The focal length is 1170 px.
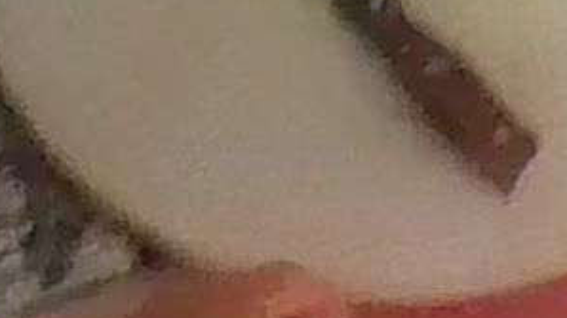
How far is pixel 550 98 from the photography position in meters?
0.517

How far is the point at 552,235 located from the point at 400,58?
0.327 ft

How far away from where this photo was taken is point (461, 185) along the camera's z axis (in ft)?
1.639

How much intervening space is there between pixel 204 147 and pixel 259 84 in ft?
0.121

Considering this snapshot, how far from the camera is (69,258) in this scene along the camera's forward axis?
1.670 ft

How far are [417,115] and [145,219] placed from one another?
4.89 inches

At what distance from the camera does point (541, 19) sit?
20.99 inches

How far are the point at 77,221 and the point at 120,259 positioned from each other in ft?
0.092

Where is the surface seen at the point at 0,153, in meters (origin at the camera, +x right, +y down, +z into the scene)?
(-0.125, -0.003, 0.534)

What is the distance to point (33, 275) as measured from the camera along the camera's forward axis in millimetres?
505

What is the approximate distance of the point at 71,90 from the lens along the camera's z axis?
0.513 meters

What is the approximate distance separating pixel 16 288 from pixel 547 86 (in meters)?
0.244

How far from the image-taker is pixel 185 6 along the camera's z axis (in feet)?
1.727

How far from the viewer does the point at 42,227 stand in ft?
1.700

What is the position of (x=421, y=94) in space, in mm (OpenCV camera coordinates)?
(59, -28, 504)

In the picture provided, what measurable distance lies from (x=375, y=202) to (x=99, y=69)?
13.3 cm

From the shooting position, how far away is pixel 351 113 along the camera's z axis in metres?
0.512

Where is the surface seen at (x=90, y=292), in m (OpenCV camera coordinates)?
(-0.080, 0.055, 0.501)
